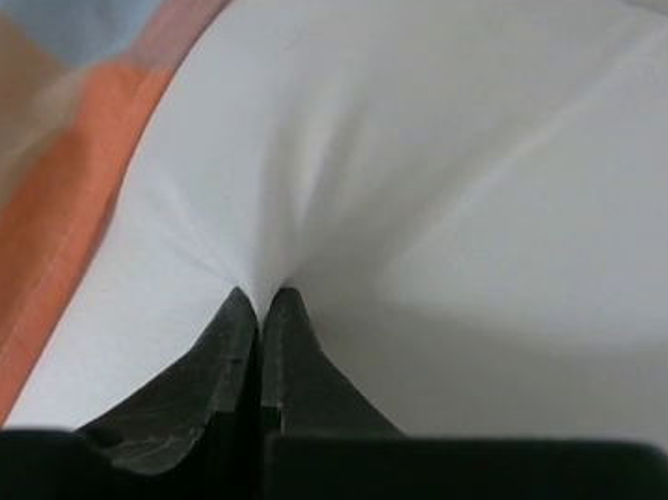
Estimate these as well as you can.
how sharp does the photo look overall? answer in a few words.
a bit soft and blurry

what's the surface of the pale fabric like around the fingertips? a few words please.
creased, with folds fanning out

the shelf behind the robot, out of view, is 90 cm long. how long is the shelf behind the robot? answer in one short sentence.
the shelf behind the robot is 90 cm long.

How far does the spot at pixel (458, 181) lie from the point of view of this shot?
~18.4 cm.

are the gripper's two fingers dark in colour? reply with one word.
yes

